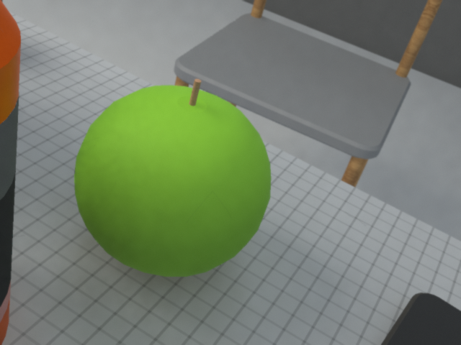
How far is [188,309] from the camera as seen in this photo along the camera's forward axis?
0.797 feet

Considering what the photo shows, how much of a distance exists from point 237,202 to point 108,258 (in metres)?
0.070

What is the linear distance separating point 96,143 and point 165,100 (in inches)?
1.18

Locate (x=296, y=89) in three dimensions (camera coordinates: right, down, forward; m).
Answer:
(0.133, -0.168, 1.218)

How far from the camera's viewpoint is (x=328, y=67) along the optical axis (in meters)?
1.347

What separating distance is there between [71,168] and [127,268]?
0.070 meters

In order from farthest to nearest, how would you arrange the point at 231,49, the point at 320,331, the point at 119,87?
the point at 231,49
the point at 119,87
the point at 320,331

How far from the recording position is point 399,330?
25.0 centimetres

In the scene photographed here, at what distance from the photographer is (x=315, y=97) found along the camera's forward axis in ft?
3.970

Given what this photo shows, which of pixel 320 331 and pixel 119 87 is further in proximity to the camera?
pixel 119 87

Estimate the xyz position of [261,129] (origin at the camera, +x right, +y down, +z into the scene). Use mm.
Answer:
(100, -140, 1968)

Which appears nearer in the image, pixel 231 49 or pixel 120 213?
pixel 120 213

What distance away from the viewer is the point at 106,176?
214 mm

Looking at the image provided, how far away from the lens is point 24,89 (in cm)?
34.1

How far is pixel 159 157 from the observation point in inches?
8.25

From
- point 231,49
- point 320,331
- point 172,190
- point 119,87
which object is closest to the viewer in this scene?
point 172,190

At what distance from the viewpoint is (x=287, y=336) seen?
0.800 ft

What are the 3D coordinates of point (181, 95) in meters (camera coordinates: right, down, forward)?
(-0.019, -0.029, 0.230)

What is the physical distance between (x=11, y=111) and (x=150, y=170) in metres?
0.062

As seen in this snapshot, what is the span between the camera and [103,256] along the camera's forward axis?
0.834 feet

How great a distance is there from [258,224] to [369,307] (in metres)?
0.072

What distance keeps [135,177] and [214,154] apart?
0.095 feet

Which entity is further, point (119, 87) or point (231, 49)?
point (231, 49)
